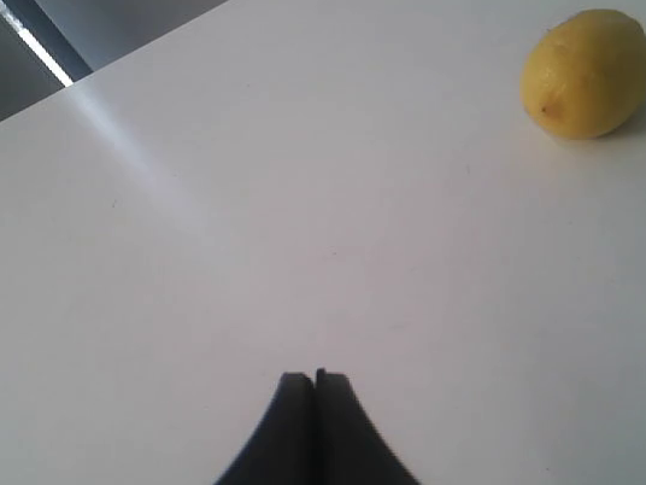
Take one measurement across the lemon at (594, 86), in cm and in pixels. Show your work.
Physical span ≈ 5.5 cm
Opposite edges: (559, 26), (618, 127)
Span in pixels = √((618 − 559)² + (127 − 26)²) = 117 px
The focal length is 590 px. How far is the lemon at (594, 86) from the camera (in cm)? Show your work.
Depth = focal length × physical span / span in pixels = 590 × 5.5 / 117 = 27.7 cm
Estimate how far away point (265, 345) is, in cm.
30.8
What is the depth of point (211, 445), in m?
0.281
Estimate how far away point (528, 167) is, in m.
0.308
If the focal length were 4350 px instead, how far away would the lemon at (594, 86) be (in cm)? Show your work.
Depth = focal length × physical span / span in pixels = 4350 × 5.5 / 117 = 204.5 cm
